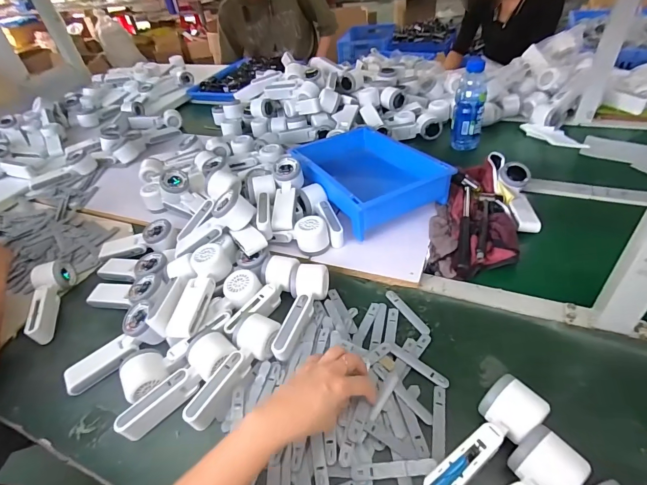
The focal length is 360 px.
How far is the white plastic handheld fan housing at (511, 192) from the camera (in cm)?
71.4
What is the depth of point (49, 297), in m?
0.63
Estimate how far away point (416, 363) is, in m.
0.48
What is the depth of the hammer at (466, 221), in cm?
67.7
